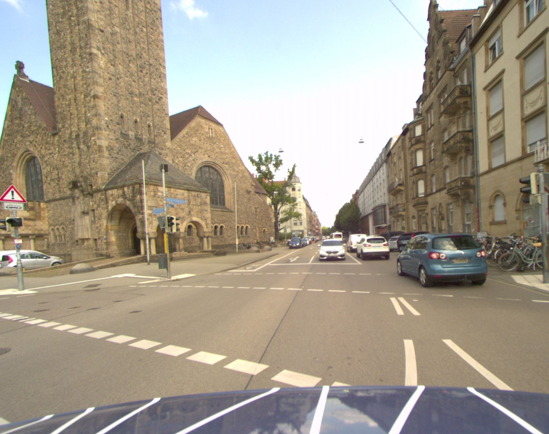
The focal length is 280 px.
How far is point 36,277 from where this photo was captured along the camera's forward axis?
2168 centimetres

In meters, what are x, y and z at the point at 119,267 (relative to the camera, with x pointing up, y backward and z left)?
(-3.89, -23.30, 11.10)

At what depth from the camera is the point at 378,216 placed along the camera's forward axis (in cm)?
5765

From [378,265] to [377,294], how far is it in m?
8.05

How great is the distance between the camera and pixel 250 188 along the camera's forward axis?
4765 cm

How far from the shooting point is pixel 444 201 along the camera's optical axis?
84.2ft

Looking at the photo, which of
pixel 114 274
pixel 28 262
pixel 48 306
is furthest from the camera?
pixel 28 262

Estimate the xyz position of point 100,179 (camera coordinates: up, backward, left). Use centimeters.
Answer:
(314, -2908, 1494)

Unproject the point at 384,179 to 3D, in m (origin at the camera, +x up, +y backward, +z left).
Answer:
(7.70, -54.56, -22.63)

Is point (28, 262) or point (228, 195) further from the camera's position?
point (228, 195)

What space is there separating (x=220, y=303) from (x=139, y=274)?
11966 millimetres

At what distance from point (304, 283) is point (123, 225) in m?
24.3

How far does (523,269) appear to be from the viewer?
7.98m

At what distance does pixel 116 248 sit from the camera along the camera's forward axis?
28962 mm

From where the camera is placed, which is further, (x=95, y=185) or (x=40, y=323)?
(x=95, y=185)

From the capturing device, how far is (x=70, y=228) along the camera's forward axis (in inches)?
1262

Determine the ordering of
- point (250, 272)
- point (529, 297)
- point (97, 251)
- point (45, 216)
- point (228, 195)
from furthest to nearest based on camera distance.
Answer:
point (228, 195) > point (45, 216) > point (97, 251) > point (250, 272) > point (529, 297)

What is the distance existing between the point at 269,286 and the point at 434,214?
26.1m

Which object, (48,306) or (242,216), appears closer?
(48,306)

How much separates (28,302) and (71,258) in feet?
75.0

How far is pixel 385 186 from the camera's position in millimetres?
55131

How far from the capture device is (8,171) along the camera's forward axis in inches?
1579

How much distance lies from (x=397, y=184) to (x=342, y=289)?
35241 millimetres
